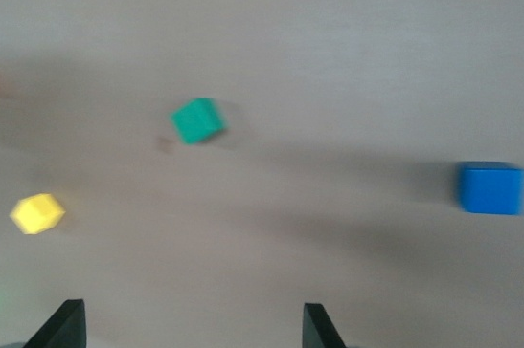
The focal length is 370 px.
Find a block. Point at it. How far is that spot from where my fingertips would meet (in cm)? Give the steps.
Where the fingertips would meet: pixel (197, 310), depth ≈ 16.4 cm
Block: pixel (37, 212), depth ≈ 66.5 cm
Ahead = object depth - fingertip depth = 66.5 - 16.4 = 50.1 cm
Right of the fingertips ≈ -32.1 cm
Down from the fingertips ≈ 0.7 cm
Total distance = sqrt(ahead^2 + right^2 + down^2) = sqrt(50.1^2 + (-32.1)^2 + 0.7^2) = 59.5 cm
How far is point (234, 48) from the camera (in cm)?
51.1
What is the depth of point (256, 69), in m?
0.506
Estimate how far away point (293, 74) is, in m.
0.489
